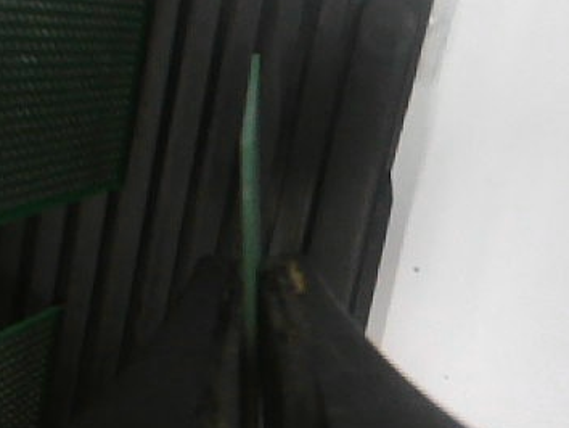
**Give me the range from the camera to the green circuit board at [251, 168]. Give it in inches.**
Approximately 5.7 in.

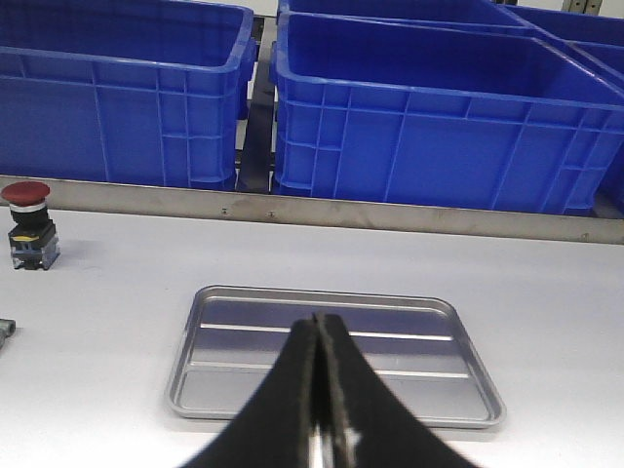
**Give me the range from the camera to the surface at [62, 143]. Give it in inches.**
Approximately 21.5 in.

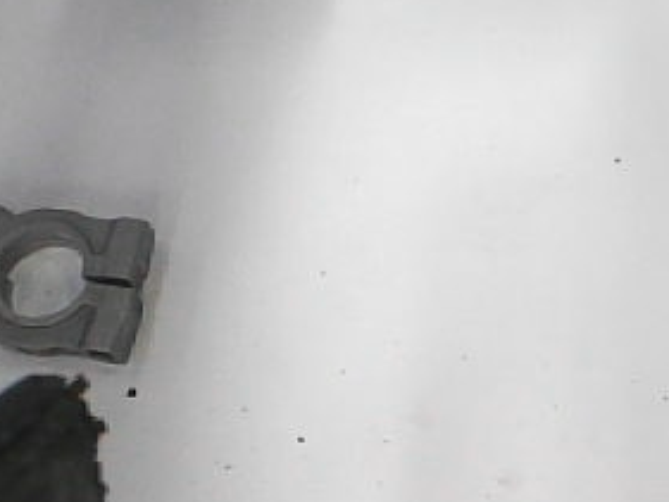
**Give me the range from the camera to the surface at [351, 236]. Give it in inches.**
Approximately 13.5 in.

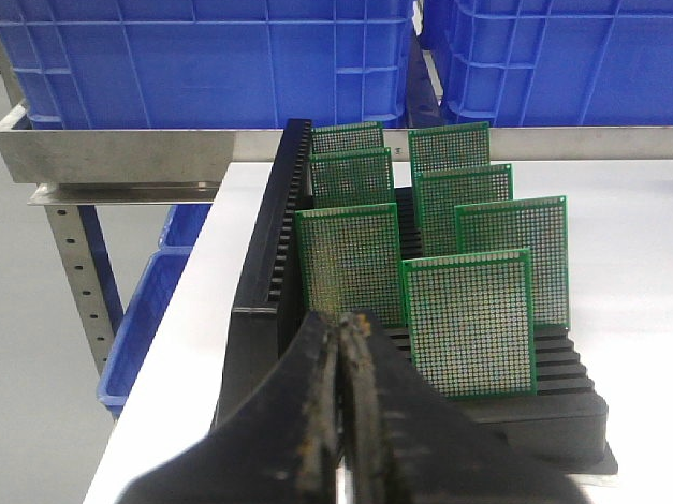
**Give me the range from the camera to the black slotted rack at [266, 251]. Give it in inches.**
Approximately 10.5 in.

